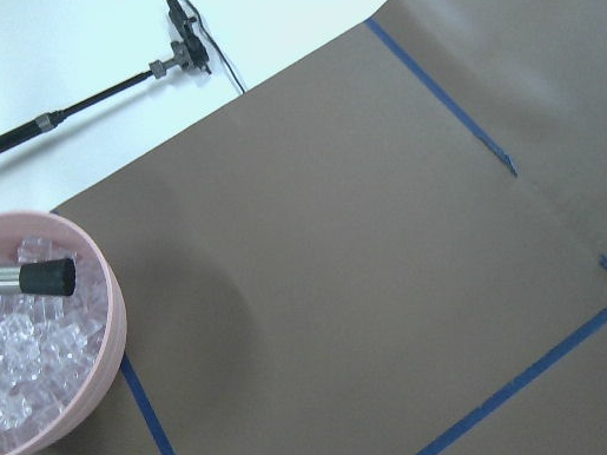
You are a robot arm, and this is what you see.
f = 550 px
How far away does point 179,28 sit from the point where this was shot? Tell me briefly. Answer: About 63.0 centimetres.
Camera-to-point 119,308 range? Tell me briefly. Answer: 43.3 centimetres, roughly.
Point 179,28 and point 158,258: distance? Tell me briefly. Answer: Close to 27.3 centimetres.
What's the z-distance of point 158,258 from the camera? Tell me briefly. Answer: Close to 53.1 centimetres.
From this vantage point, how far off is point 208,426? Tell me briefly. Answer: The depth is 46.2 centimetres.
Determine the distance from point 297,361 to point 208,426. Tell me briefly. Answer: Roughly 9.1 centimetres.
